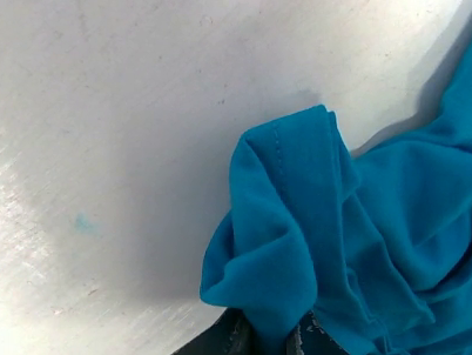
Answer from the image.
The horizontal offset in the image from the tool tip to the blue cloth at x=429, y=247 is 5.1 centimeters right.
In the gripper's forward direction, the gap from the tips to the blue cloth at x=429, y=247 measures 1.7 centimeters.
